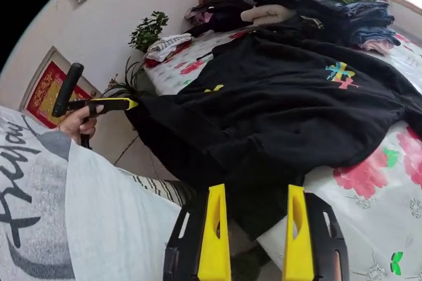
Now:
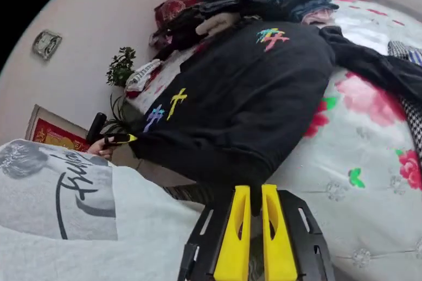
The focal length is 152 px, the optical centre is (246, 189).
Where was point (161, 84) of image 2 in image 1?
[185, 61]
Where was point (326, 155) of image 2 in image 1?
[375, 228]
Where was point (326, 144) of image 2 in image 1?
[377, 213]
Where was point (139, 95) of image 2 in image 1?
[157, 65]
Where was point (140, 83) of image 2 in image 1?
[162, 53]
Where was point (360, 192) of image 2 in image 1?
[392, 279]
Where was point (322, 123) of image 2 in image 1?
[378, 185]
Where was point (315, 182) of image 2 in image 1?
[356, 260]
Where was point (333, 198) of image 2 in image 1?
out of view
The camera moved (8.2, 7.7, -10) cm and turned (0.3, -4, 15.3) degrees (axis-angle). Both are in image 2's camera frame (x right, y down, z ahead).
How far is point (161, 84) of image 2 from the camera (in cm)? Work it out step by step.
Same point in image 1: (185, 61)
Lens distortion: too large to triangulate
Depth by eye ≈ 85.0 cm
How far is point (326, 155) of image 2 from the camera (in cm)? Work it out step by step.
Same point in image 1: (375, 228)
Lens distortion: too large to triangulate
Depth by eye ≈ 28.8 cm
